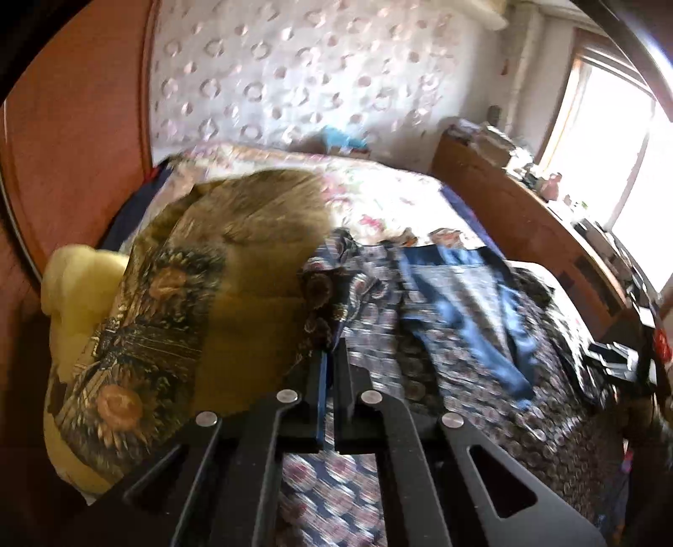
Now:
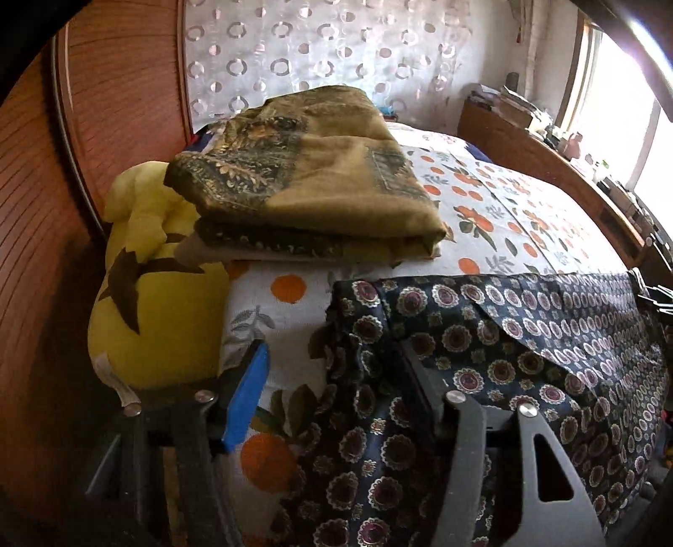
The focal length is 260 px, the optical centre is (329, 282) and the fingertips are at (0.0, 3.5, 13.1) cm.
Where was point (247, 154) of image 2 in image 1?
[143, 337]
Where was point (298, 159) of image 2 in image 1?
[200, 361]
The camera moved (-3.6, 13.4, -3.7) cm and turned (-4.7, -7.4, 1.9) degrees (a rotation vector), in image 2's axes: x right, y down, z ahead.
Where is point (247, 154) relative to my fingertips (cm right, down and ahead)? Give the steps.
Same point in image 1: (143, 337)
Lens distortion: too large to triangulate
Depth: about 18.4 cm
Right of the camera: about -6.7 cm
Down from the camera: about -10.4 cm
From the fingertips = (right, down, depth) - fingertips = (-6.7, -10.4, 18.4) - (0.0, 3.5, 13.1) = (-6.7, -13.9, 5.3) cm
Would closing now pinch that exact spot? no
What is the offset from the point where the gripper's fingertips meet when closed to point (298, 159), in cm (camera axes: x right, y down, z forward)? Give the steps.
Same point in image 1: (200, 361)
Lens distortion: too large to triangulate
Depth: about 18.1 cm
Right of the camera: about -2.4 cm
Down from the camera: about -9.4 cm
From the fingertips = (right, down, depth) - fingertips = (-2.4, -9.4, 18.1) - (0.0, 3.5, 13.1) = (-2.4, -12.9, 5.0) cm
Would closing now pinch that exact spot? no
